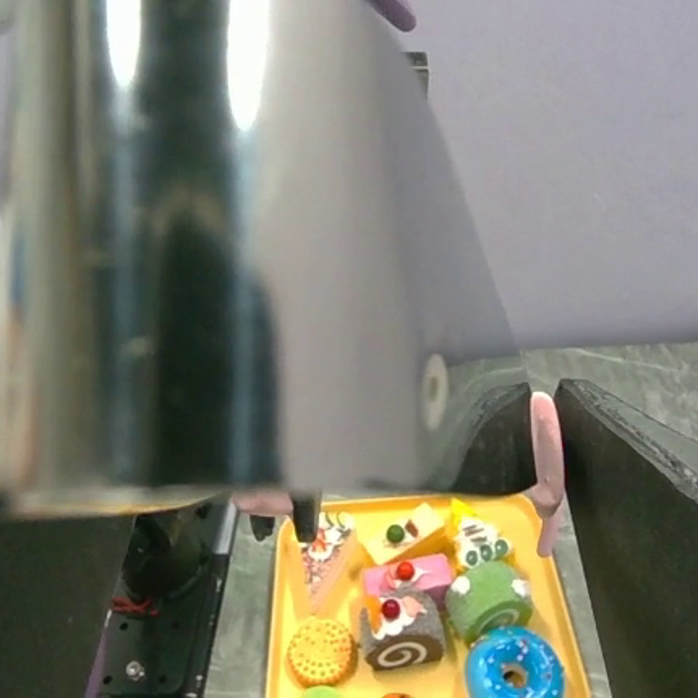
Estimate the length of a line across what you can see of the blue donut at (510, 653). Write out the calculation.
True span ≈ 6.4 cm
Edge pixels: (467, 662), (561, 662)
Span in pixels = 561 - 467 = 94 px
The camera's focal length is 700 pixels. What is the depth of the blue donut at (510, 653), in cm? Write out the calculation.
Distance = focal length × true span / span in pixels = 700 × 6.4 / 94 = 47.7 cm
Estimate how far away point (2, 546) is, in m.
0.091
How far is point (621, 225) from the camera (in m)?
0.717
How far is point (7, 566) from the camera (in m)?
0.092
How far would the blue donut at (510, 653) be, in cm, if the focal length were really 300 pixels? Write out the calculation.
Distance = focal length × true span / span in pixels = 300 × 6.4 / 94 = 20.4 cm
